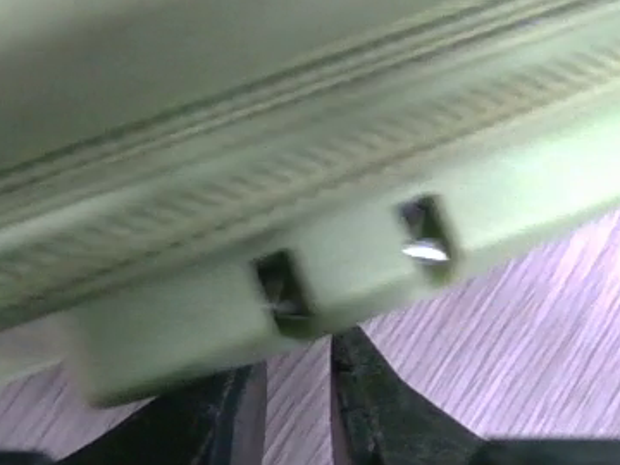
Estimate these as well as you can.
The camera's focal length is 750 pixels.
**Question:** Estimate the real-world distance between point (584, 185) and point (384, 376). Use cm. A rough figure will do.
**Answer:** 4 centimeters

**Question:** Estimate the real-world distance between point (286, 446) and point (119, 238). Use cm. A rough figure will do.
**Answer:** 10 centimeters

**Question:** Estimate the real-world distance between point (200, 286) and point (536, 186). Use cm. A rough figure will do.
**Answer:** 4 centimeters

